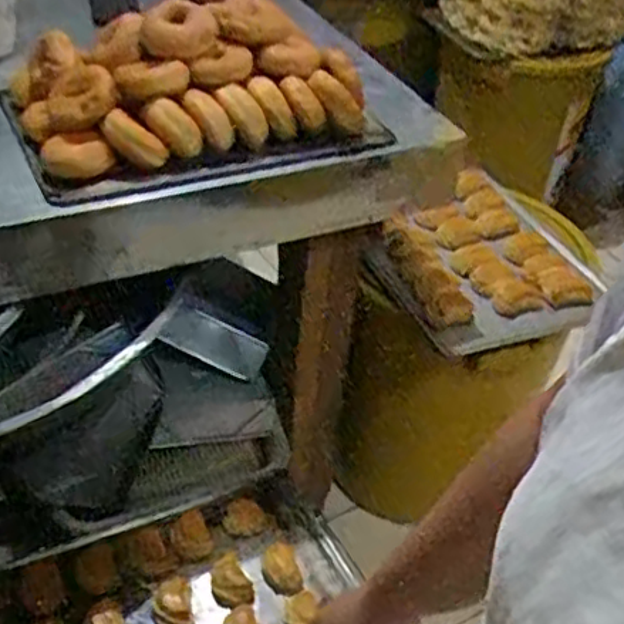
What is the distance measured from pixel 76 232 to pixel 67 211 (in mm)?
26

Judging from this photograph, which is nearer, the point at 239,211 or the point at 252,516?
the point at 239,211

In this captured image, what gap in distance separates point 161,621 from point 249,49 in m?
0.75

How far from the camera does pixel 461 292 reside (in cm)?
127.2

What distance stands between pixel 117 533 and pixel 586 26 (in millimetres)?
1644

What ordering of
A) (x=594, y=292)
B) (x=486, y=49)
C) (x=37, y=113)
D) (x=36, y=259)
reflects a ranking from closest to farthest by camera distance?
(x=36, y=259) → (x=37, y=113) → (x=594, y=292) → (x=486, y=49)

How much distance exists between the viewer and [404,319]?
1.26m

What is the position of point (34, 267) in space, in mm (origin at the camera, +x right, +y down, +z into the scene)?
(-313, -50, 921)

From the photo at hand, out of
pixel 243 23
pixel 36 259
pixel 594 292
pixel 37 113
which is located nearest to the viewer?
pixel 36 259

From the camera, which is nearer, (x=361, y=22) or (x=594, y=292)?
(x=594, y=292)

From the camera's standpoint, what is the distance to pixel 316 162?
1.05 metres

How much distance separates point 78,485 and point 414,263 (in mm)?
615

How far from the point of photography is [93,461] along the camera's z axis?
120.8cm

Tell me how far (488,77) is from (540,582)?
5.990 feet

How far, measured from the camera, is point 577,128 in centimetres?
220.5

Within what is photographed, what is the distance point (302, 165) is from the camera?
104.5 centimetres

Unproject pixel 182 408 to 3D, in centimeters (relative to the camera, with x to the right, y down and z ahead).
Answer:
(-20.1, 15.0, 126.4)

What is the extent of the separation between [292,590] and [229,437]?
0.34 m

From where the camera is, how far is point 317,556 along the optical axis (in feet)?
3.66

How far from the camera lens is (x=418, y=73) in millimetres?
2078

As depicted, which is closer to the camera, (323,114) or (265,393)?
(323,114)

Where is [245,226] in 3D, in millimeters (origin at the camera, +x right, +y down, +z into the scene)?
(-85, -108, 1052)

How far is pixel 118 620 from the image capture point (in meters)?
0.98
